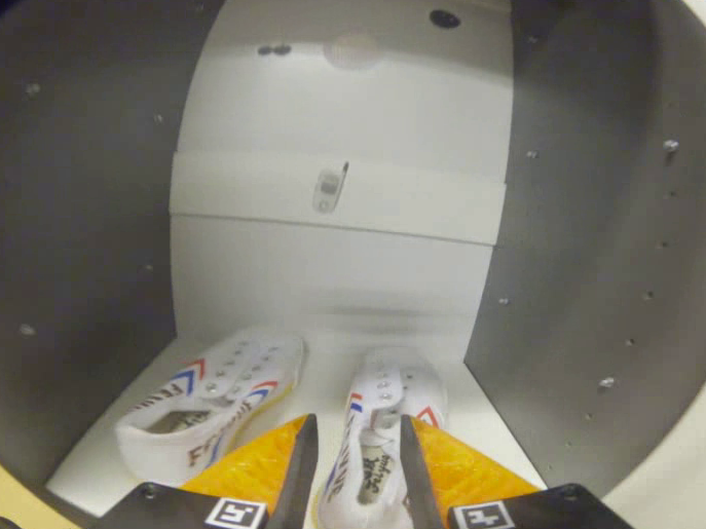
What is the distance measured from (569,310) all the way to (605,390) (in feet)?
0.242

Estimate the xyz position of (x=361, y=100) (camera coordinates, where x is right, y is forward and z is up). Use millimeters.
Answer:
(5, 302, 190)

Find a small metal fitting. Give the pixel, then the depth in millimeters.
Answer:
(327,188), 321 millimeters

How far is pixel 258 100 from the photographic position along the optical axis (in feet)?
0.978

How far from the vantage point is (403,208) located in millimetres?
327

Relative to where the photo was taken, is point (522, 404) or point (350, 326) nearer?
point (522, 404)

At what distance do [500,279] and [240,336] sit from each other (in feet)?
0.877

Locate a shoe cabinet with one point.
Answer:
[47, 211]

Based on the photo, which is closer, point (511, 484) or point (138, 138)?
point (511, 484)

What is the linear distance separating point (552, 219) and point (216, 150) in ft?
1.048

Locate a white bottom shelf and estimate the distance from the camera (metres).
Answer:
(502, 439), 0.227 metres

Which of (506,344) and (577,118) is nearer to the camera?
(577,118)

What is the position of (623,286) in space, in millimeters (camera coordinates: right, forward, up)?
(155, 148, -11)

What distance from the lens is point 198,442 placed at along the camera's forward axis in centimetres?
14.6

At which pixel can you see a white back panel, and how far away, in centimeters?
(345, 109), 30.4 centimeters

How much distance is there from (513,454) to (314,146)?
0.363m

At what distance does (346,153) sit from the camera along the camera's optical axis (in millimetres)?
314

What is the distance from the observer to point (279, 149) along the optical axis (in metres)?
0.311

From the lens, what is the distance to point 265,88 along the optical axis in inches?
11.63

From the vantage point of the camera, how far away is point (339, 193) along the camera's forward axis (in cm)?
32.3

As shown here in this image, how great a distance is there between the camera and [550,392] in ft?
0.650
